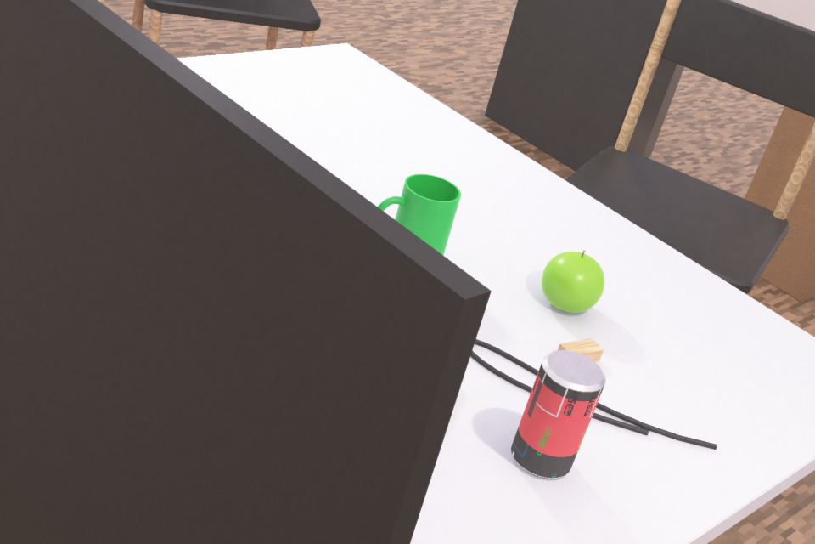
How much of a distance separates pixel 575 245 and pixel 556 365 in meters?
0.54

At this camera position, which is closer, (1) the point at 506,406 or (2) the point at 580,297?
(1) the point at 506,406

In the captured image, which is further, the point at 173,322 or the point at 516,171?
the point at 516,171

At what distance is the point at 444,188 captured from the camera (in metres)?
1.45

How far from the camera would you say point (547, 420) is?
1.12m

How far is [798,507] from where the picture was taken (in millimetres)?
2337

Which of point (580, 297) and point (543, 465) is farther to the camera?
point (580, 297)

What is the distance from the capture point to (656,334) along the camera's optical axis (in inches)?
57.51

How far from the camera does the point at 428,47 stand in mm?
4254

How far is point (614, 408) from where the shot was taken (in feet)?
4.24

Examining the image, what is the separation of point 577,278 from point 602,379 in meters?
0.31

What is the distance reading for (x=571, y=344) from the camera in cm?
135.5

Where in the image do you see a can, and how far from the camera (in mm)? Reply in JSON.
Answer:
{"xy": [558, 414], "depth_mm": 1110}

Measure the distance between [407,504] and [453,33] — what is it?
3982mm

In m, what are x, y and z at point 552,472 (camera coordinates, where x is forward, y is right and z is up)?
(1.147, 0.148, -0.204)

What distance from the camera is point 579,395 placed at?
1096 millimetres

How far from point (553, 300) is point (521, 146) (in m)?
2.26

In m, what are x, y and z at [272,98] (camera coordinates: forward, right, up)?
(1.820, -0.219, 0.282)
